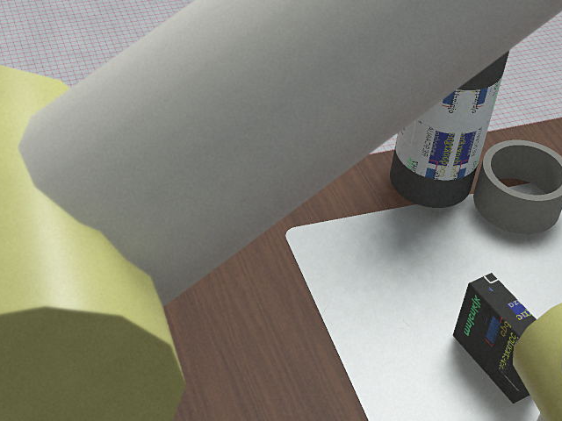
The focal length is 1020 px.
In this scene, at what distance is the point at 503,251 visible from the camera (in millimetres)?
1027

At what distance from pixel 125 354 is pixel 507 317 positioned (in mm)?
630

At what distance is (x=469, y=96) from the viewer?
3.156 feet

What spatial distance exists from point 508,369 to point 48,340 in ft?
2.203

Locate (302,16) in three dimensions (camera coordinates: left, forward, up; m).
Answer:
(-0.006, 0.303, 0.058)

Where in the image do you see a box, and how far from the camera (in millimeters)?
(493,331), 883 millimeters

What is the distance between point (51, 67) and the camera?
2.176 m

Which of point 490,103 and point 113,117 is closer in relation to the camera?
point 113,117

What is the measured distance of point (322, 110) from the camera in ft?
0.999

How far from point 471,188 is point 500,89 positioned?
1214 millimetres

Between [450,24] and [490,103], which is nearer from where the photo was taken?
[450,24]

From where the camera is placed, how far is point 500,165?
3.569ft

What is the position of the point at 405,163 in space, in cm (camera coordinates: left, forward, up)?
(-12.7, 104.7, 4.8)

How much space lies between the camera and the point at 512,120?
2.164m

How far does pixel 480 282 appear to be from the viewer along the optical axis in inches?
35.15

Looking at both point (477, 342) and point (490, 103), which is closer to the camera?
point (477, 342)

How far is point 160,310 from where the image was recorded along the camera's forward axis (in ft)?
0.974

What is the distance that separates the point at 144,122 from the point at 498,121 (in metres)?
1.933
